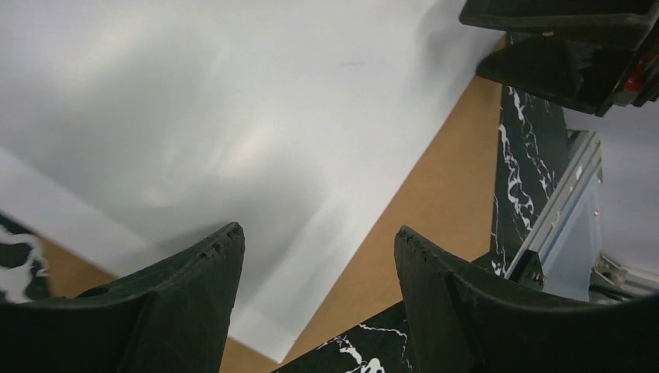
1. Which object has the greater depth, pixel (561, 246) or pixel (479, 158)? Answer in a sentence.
Pixel (561, 246) lies farther out.
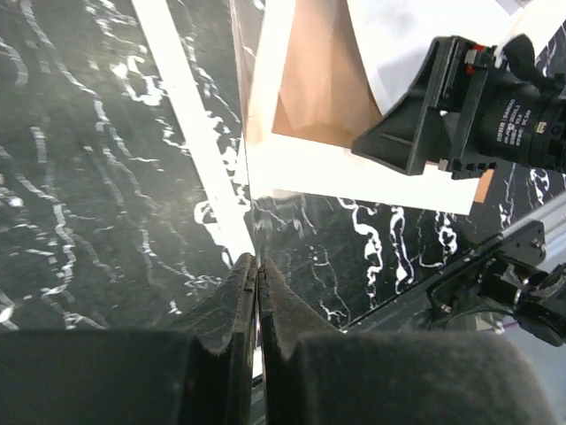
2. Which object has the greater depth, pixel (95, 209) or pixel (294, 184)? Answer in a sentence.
Pixel (294, 184) lies farther out.
